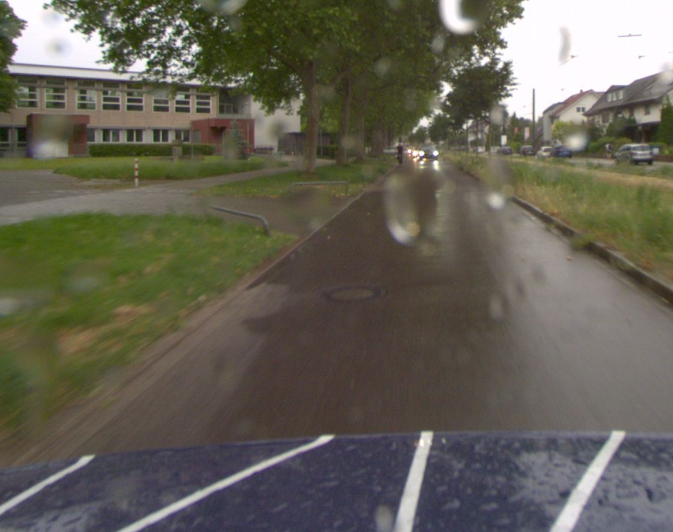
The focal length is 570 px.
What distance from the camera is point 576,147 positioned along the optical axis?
67.6 m

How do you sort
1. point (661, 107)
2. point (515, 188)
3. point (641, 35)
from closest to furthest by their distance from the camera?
point (515, 188) < point (641, 35) < point (661, 107)

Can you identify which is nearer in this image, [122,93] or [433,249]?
[433,249]

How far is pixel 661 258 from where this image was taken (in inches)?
260

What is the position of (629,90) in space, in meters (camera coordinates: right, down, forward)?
(36.30, -20.92, 62.54)

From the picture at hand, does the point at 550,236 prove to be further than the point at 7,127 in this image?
No

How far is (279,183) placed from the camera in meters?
21.1

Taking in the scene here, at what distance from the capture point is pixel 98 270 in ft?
24.7

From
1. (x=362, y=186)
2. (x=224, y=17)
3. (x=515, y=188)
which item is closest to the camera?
(x=515, y=188)

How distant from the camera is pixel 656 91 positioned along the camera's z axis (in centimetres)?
5457

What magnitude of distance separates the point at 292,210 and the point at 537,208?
20.1ft

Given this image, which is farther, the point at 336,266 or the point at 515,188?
the point at 515,188

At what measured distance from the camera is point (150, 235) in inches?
388

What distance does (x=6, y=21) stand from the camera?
157 feet

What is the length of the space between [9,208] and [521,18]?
23116 millimetres

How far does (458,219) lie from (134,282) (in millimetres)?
7187

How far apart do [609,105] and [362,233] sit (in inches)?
2655

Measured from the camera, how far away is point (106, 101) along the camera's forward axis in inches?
2421

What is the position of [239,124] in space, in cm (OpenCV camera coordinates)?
(-847, -1295, 5226)

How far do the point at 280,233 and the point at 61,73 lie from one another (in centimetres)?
5751

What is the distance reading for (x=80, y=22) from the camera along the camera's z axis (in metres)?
22.5

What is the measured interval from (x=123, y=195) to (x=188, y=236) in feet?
31.1

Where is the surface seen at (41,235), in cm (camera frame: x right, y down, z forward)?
(-453, -57, 994)
